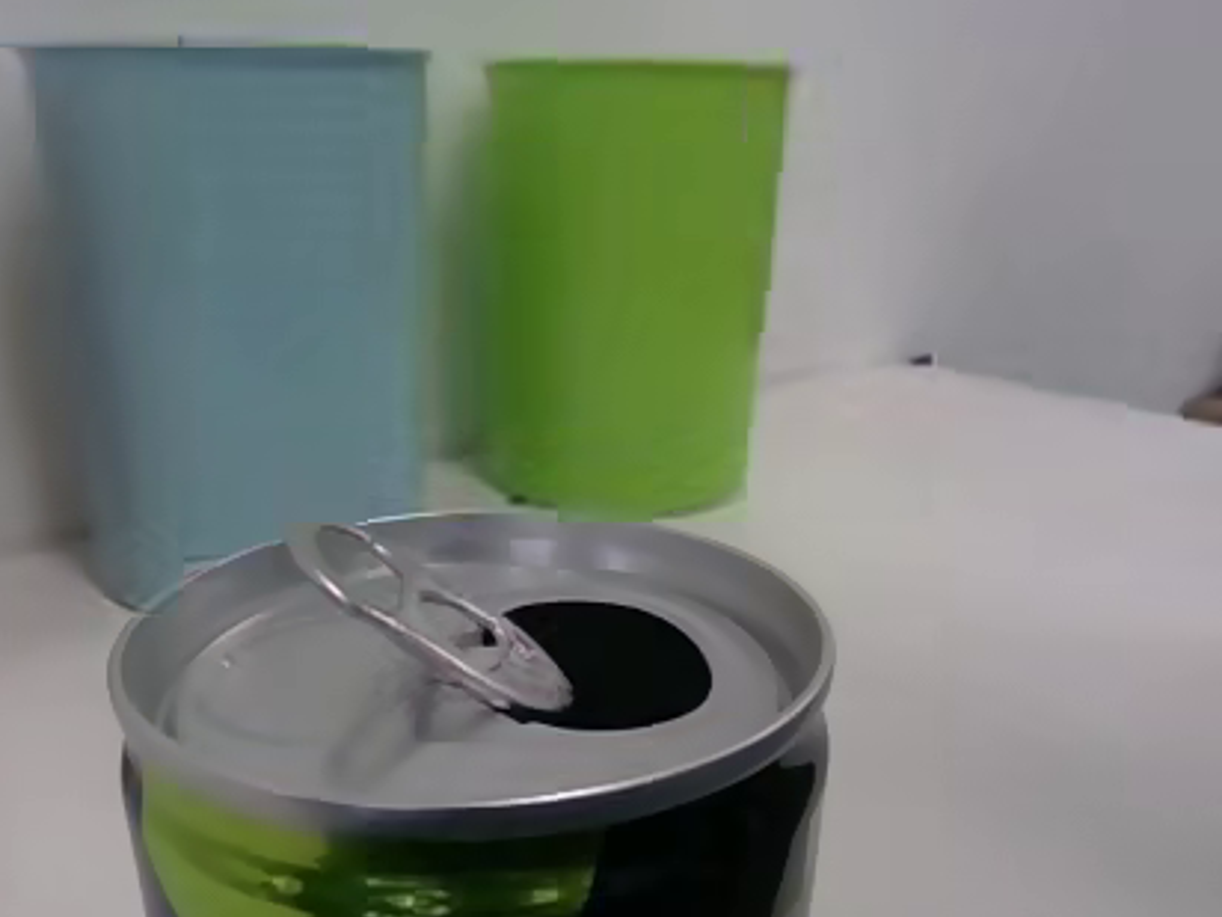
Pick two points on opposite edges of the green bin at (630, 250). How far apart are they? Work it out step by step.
Real size ≈ 14.5 cm
Opposite edges: (492, 286), (767, 292)
Size in the image = √((767 - 492)² + (292 - 286)²) = 275 px
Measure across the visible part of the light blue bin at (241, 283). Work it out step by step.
Real size ≈ 14.3 cm
Opposite edges: (66, 326), (419, 326)
Size in the image = 419 - 66 = 353 px
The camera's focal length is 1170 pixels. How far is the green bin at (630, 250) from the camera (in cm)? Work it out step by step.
Distance = focal length × real size / size in the image = 1170 × 14.5 / 275 = 61.7 cm
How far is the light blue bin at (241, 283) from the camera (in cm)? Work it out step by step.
Distance = focal length × real size / size in the image = 1170 × 14.3 / 353 = 47.4 cm
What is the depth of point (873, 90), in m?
0.85
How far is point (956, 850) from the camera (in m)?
0.35
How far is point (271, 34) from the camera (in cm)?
56.4
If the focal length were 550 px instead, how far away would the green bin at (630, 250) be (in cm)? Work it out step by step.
Distance = focal length × real size / size in the image = 550 × 14.5 / 275 = 29.0 cm
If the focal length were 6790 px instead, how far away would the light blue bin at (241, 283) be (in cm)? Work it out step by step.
Distance = focal length × real size / size in the image = 6790 × 14.3 / 353 = 275.1 cm
